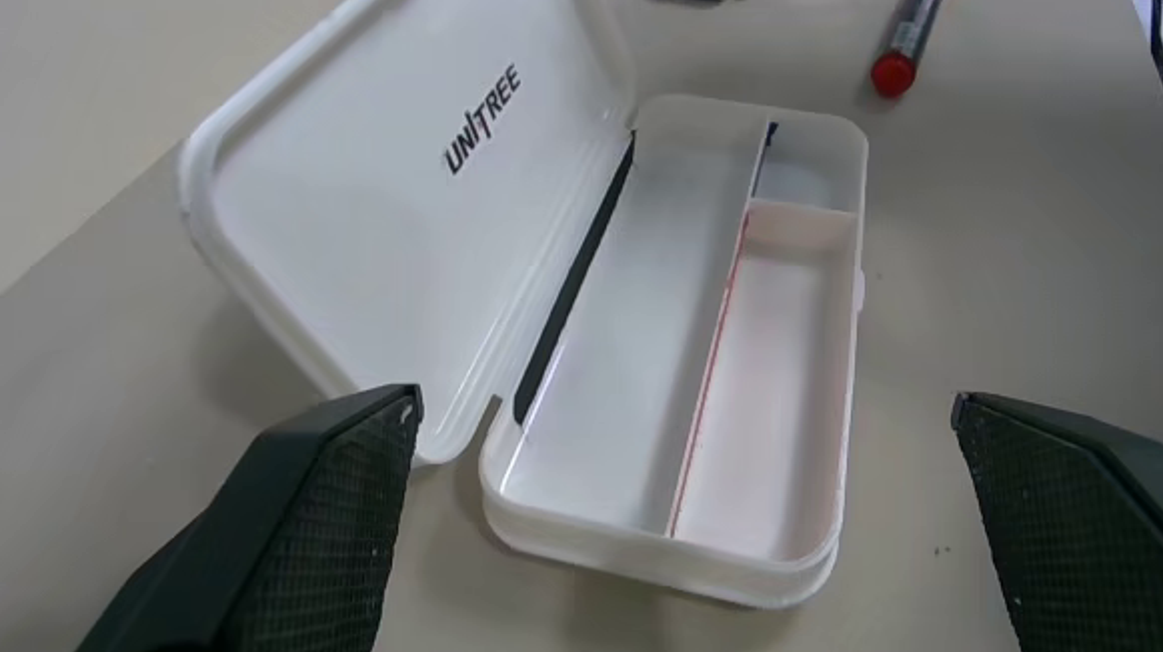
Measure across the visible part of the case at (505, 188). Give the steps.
Real size ≈ 15.1 cm
Opposite edges: (315, 29), (845, 471)
Apparent size = sqrt((845 - 315)^2 + (471 - 29)^2) = 690 px
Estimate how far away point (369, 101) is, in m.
0.175
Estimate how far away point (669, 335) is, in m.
0.239
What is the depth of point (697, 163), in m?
0.299
